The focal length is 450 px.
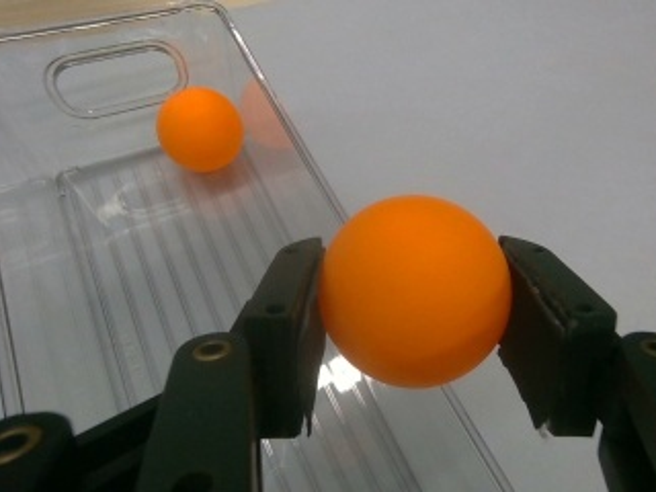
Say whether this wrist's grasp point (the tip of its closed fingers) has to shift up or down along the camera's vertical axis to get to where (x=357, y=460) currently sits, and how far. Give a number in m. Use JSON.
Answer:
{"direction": "down", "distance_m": 0.078}

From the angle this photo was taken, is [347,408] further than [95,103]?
No

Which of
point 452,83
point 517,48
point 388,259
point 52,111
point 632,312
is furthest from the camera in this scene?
point 517,48

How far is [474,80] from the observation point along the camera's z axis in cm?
29.2

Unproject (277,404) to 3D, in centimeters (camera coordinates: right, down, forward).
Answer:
(-0.8, 2.6, 7.5)

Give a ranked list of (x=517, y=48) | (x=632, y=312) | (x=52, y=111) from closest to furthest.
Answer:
1. (x=632, y=312)
2. (x=52, y=111)
3. (x=517, y=48)

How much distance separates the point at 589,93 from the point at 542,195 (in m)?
0.11

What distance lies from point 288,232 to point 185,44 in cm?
9.8

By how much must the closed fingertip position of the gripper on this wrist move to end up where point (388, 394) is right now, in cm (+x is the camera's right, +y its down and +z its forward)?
(0.6, 5.6, 7.5)

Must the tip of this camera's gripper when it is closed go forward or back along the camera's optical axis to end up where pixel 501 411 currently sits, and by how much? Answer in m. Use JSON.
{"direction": "forward", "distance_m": 0.075}

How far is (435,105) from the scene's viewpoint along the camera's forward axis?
0.28 meters

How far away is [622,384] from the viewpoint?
0.201 ft

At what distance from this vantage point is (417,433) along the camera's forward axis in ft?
0.59

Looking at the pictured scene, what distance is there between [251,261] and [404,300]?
156 mm

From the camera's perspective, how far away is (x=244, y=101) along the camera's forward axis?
0.27 metres

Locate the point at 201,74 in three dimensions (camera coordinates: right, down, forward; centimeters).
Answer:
(-6.1, -8.4, 22.4)

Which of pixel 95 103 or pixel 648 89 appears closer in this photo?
pixel 95 103

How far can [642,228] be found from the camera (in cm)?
23.9

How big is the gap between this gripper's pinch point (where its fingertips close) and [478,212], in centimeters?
14.4

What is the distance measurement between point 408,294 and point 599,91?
0.31m

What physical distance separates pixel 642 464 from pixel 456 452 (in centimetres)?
13.1

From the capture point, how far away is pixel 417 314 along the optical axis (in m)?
0.07

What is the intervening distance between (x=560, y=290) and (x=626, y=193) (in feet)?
0.76

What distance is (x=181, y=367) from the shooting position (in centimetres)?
6.6

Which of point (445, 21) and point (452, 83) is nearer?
point (452, 83)

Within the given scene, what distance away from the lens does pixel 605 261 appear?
227 millimetres

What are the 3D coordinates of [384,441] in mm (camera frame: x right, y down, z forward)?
(23, 80, 179)
